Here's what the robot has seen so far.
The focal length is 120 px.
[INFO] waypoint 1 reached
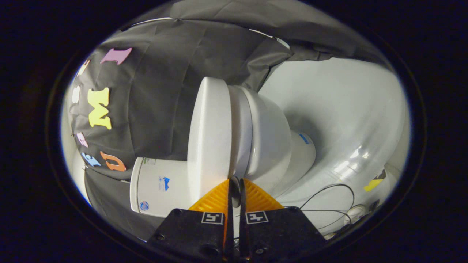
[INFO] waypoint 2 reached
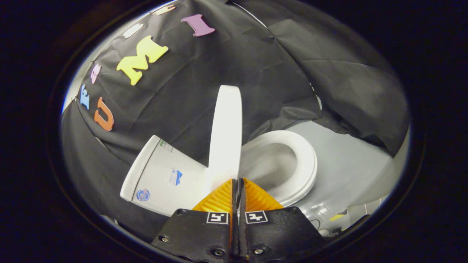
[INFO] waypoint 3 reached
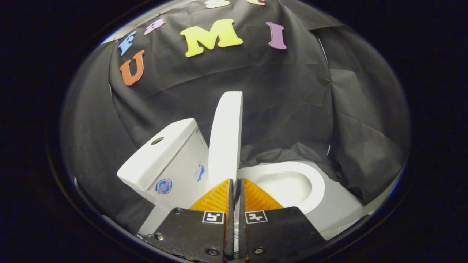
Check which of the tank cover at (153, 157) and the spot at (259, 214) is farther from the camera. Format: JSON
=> {"value": "tank cover at (153, 157)"}
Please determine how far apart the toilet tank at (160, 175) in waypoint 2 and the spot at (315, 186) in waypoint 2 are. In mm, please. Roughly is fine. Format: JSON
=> {"value_mm": 746}
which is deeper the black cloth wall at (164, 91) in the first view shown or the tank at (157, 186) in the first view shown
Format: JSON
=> {"value": "black cloth wall"}
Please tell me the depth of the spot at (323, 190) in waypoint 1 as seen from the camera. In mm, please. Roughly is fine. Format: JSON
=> {"value_mm": 295}
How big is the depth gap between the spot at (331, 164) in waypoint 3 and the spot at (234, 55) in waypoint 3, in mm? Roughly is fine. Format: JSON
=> {"value_mm": 188}
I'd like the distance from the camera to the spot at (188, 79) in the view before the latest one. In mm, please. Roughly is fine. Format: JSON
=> {"value_mm": 689}
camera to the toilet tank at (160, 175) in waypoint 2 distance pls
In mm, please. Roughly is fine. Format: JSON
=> {"value_mm": 336}
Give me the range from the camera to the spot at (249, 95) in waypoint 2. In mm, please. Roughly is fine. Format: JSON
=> {"value_mm": 889}
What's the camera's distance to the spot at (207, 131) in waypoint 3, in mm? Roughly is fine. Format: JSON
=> {"value_mm": 984}
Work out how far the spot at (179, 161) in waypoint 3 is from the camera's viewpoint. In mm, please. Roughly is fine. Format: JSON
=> {"value_mm": 292}
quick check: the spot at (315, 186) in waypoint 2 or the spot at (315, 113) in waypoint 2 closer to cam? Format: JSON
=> {"value": "spot at (315, 186) in waypoint 2"}
